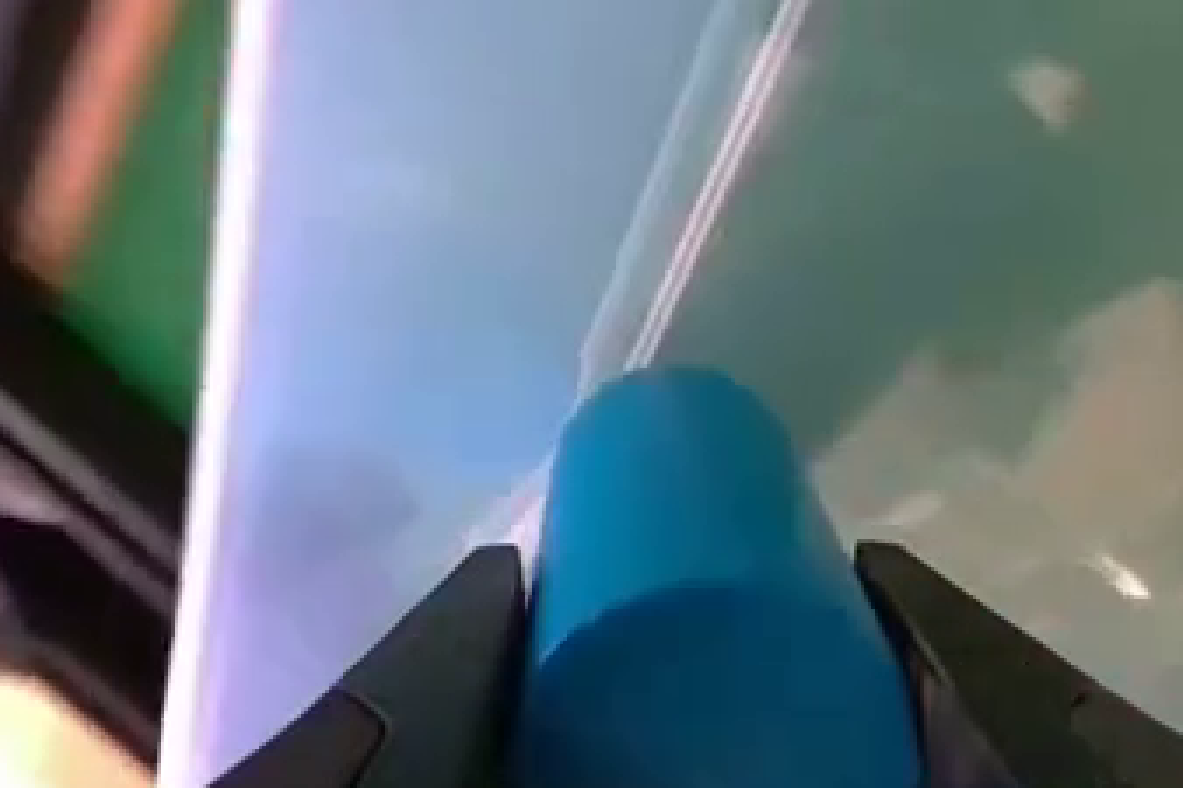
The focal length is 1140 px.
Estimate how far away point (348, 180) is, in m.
0.142
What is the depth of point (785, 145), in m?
0.117
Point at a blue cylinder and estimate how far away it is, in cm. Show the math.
Location: (719, 772)
Opposite edges: (533, 649), (887, 649)
Size in pixels = 887 − 533 = 354 px
Physical size ≈ 2.4 cm
Depth = focal length × physical size / size in pixels = 1140 × 2.4 / 354 = 7.7 cm
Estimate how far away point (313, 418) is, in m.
0.168
